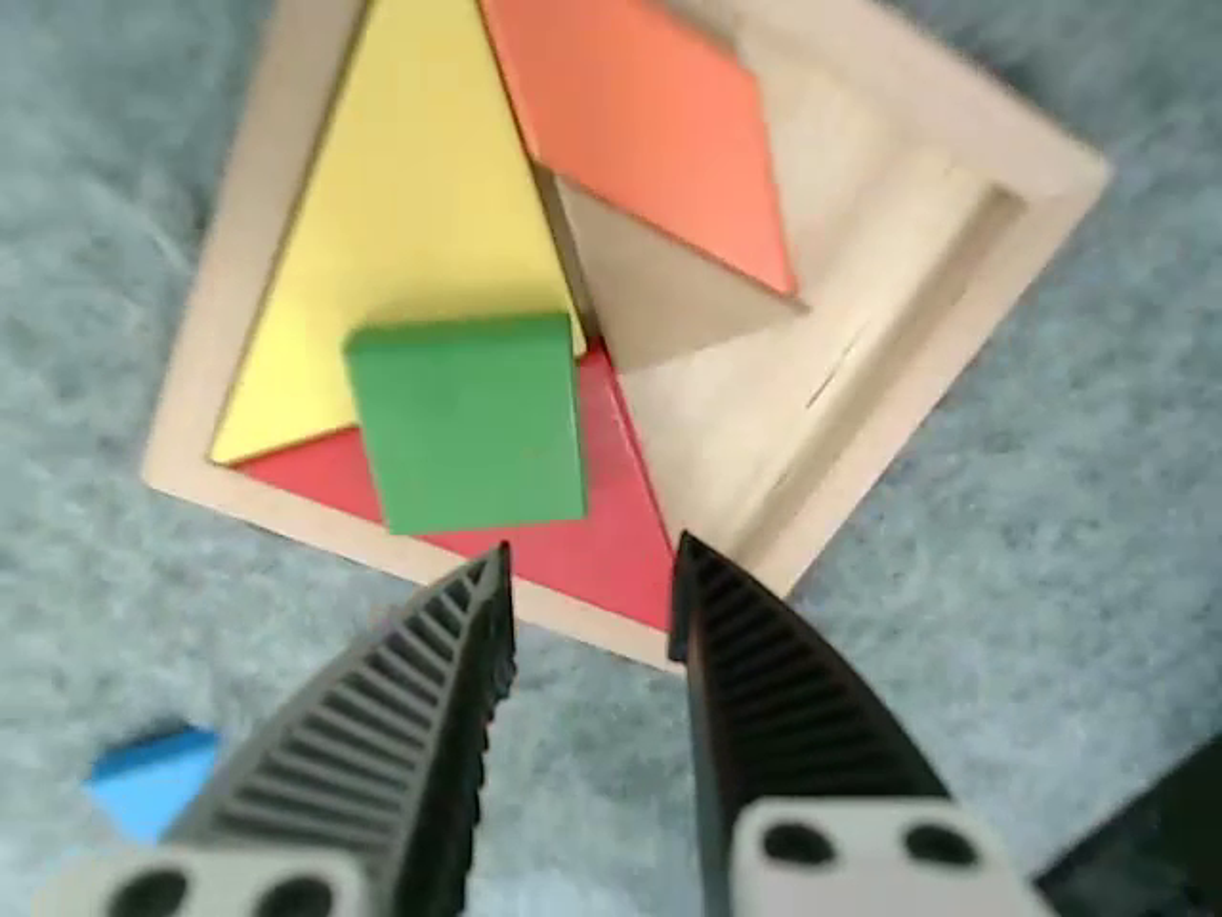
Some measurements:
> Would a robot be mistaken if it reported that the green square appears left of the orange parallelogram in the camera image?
No.
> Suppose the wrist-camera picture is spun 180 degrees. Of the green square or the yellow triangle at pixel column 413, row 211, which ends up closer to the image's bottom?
The yellow triangle.
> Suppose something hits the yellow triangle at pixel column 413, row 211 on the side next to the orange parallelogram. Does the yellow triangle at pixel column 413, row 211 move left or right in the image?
Left.
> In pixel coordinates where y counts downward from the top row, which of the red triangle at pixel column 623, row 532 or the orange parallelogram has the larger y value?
The red triangle.
